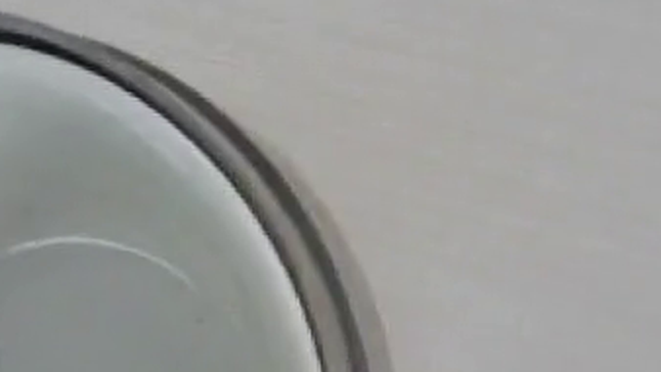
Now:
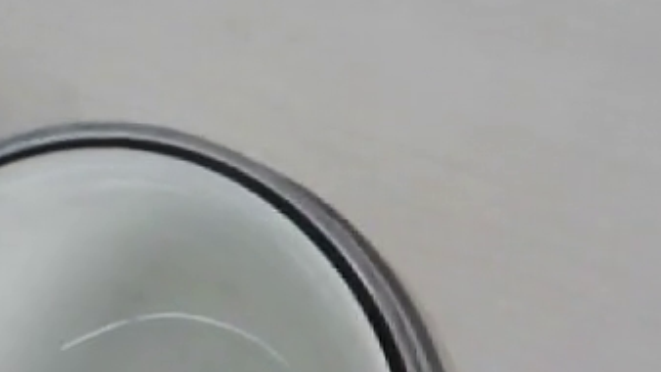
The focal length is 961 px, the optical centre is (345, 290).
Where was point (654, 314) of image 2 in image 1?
[609, 191]
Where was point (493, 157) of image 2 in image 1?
[416, 24]
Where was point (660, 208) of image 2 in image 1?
[610, 66]
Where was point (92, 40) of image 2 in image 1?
out of view
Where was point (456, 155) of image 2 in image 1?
[374, 26]
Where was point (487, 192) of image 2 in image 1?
[412, 66]
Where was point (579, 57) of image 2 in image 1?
out of view
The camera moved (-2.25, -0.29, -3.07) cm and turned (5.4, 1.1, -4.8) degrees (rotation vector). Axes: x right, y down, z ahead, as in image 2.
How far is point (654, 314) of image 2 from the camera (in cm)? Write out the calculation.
Same point in image 1: (609, 191)
Lens distortion: small
Corrected for the turn = (609, 191) rotated by (-5.4, -1.1, 4.8) degrees = (592, 304)
Parallax in x = 592 - 654 = -62 px
Pixels from centre = 592 - 345 = 247 px
Depth = (focal length · move right - pixels from centre · move ahead) / parallax = (961 · (-2.25) - 247 · (-3.07)) / (-62) = (-2162.25 - (-758.29)) / (-62) = -1403.96 / (-62) = 22.6 cm
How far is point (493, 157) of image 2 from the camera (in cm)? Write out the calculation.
Same point in image 1: (416, 24)
Lens distortion: small
Corrected for the turn = (416, 24) rotated by (-5.4, -1.1, 4.8) degrees = (414, 125)
Parallax in x = 414 - 493 = -79 px
Pixels from centre = 414 - 345 = 69 px
Depth = (focal length · move right - pixels from centre · move ahead) / parallax = (961 · (-2.25) - 69 · (-3.07)) / (-79) = (-2162.25 - (-211.83)) / (-79) = -1950.42 / (-79) = 24.7 cm
